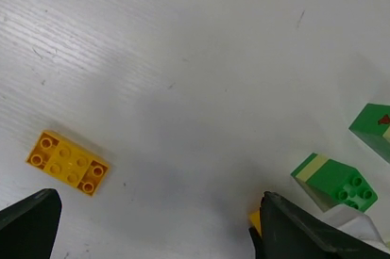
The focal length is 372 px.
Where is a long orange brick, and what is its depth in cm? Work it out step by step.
Pixel: (67, 164)
Edges: (35, 144), (102, 180)
Size in the image = sqrt((102 - 35)^2 + (180 - 144)^2) = 76 px
Physical size ≈ 6.2 cm
Depth = focal length * physical size / size in the image = 372 * 6.2 / 76 = 30.3 cm
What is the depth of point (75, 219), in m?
0.341
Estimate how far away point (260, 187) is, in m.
0.364
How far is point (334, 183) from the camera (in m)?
0.309
